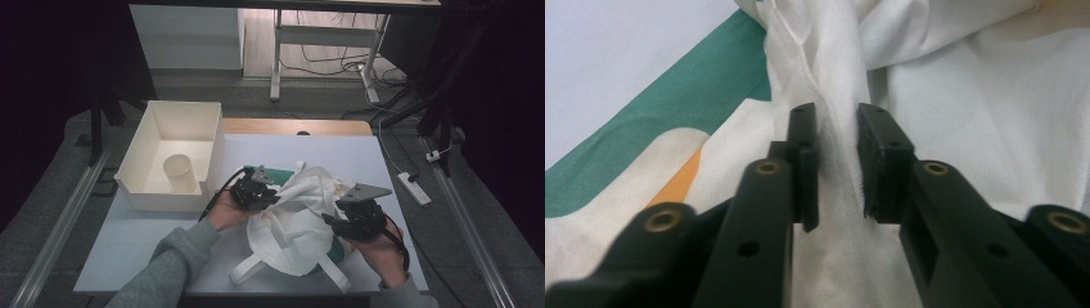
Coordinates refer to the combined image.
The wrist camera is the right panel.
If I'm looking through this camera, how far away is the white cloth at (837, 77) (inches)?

approximately 4 inches

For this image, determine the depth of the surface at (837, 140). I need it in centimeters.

approximately 10 centimeters

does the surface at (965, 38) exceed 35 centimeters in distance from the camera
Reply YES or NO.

NO

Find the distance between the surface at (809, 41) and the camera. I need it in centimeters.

approximately 13 centimeters

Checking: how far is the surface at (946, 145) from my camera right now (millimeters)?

approximately 151 millimeters

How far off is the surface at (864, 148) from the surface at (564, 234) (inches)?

approximately 7 inches

